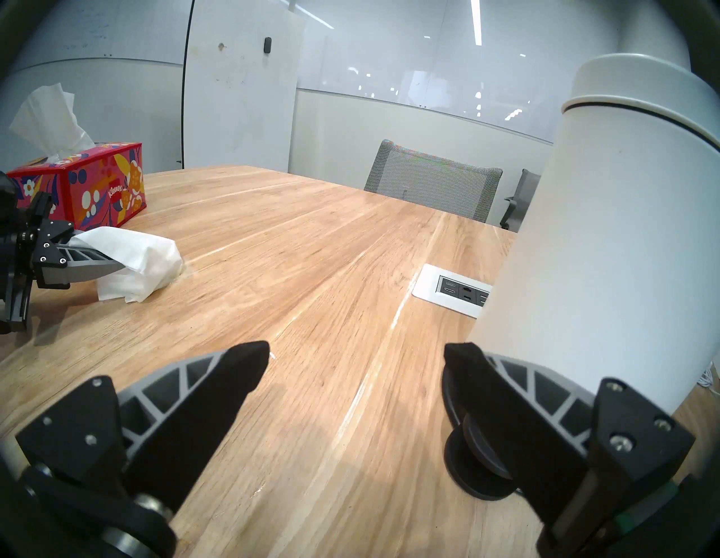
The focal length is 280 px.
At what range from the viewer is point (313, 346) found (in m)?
0.25

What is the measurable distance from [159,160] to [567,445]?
7.961 ft

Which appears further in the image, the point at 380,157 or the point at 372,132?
the point at 372,132

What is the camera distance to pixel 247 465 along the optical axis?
0.494 feet

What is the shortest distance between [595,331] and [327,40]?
3148 millimetres

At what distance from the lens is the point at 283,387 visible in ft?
0.68

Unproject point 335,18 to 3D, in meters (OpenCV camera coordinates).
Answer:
(-0.188, -2.369, 2.201)

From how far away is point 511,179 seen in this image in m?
2.19

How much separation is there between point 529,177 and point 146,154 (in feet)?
9.39

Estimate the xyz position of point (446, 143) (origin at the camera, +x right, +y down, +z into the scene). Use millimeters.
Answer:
(787, -1120, 2288)

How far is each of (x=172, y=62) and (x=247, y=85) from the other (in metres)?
0.58

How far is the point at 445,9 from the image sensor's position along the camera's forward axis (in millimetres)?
1863

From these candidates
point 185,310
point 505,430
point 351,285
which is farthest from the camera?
point 351,285

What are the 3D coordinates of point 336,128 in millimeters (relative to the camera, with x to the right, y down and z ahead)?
(-189, -1418, 2605)

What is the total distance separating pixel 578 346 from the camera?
0.12 meters

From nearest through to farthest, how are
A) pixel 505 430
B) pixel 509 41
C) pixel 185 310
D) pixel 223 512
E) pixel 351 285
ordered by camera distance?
pixel 505 430 → pixel 223 512 → pixel 185 310 → pixel 351 285 → pixel 509 41

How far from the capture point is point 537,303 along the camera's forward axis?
14.6 centimetres

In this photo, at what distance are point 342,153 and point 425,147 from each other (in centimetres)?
81.7

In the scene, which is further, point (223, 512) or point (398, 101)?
point (398, 101)

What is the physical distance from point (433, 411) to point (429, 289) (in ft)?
0.67

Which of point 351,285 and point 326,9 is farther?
point 326,9

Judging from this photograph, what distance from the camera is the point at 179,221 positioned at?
43.8cm

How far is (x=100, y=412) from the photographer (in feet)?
0.15
